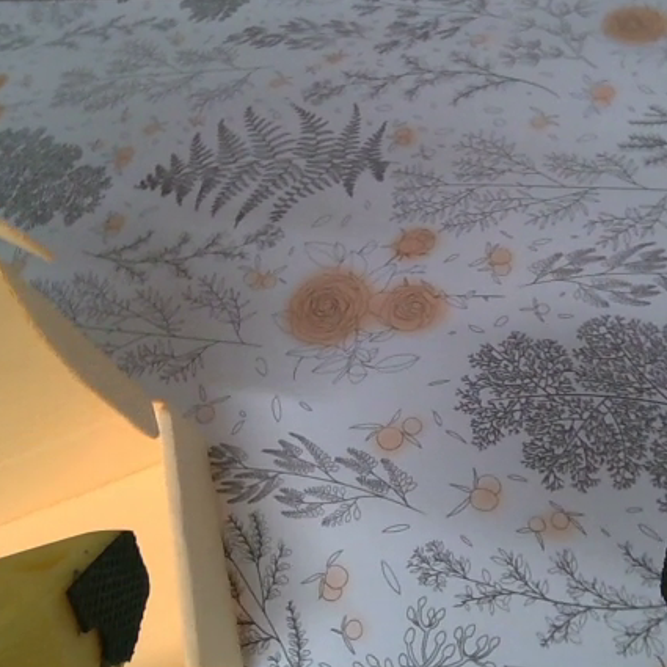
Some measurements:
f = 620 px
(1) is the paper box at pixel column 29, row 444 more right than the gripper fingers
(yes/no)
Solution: no
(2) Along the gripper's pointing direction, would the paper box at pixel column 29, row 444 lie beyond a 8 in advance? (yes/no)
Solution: no
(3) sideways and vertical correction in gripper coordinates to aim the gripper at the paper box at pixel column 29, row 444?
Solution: left 5.6 in, then down 2.7 in
